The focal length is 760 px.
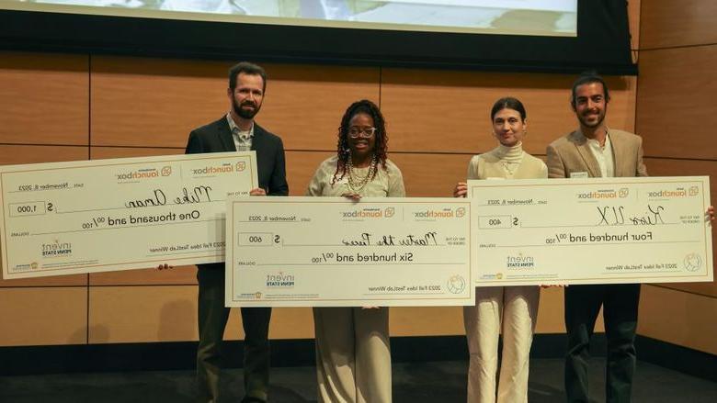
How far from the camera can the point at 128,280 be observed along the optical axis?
177 inches

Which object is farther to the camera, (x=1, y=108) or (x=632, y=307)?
(x=1, y=108)

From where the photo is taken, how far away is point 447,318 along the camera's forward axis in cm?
489

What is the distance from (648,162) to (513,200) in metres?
2.15

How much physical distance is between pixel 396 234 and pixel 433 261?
191 mm

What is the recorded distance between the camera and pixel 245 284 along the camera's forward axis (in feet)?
10.1

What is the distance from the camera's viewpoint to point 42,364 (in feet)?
14.4

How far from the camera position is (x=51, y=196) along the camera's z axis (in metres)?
3.13

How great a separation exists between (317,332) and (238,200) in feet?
2.23

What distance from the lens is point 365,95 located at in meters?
4.70

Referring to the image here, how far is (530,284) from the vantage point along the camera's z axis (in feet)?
10.6

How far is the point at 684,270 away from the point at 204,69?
2.83 m

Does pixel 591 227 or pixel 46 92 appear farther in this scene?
pixel 46 92

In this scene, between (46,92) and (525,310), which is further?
(46,92)

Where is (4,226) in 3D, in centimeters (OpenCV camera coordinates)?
(-145, 10, 309)

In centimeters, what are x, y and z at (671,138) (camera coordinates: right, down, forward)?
(198, -40, 479)

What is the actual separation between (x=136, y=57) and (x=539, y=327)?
304 centimetres

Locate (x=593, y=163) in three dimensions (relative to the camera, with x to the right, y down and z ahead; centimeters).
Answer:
(106, -17, 343)

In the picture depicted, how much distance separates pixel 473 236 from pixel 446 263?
16cm

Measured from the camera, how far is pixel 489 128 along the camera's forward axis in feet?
16.0

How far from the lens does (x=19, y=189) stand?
10.2 feet
